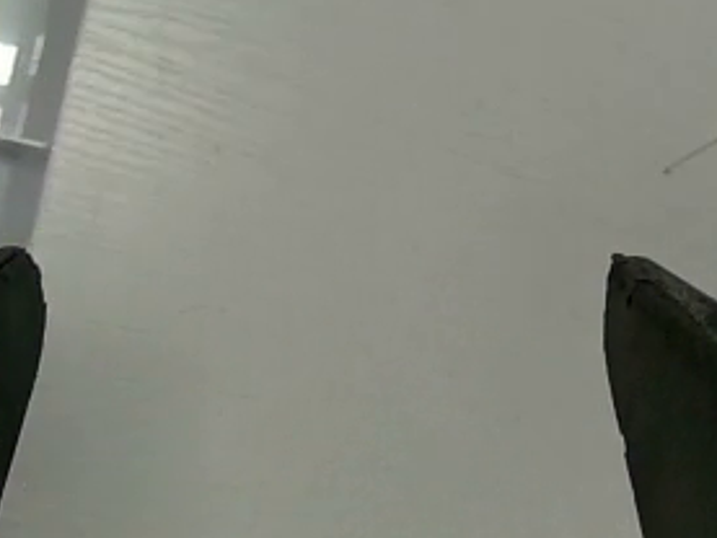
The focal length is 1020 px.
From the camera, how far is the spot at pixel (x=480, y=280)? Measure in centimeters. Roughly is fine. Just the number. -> 41
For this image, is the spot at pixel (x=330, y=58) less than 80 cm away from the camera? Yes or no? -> yes
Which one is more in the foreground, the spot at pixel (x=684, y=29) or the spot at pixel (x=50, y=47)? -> spot at pixel (x=50, y=47)
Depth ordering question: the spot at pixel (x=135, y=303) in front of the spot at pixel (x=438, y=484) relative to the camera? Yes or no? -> yes
